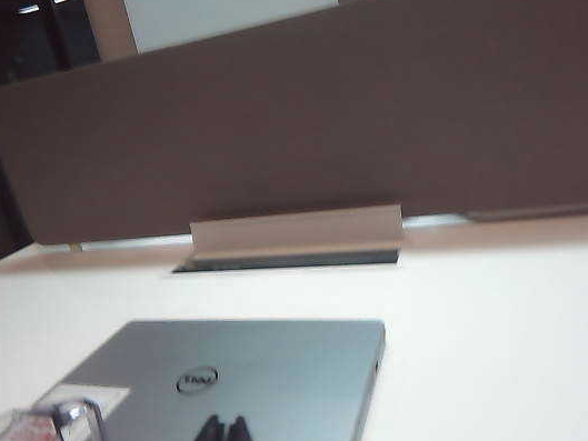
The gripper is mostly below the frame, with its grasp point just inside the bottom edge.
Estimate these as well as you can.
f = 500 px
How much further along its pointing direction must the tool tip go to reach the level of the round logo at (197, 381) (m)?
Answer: 0.276 m
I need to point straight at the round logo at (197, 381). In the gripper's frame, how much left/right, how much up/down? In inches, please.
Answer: Left 2.8 in; down 11.2 in
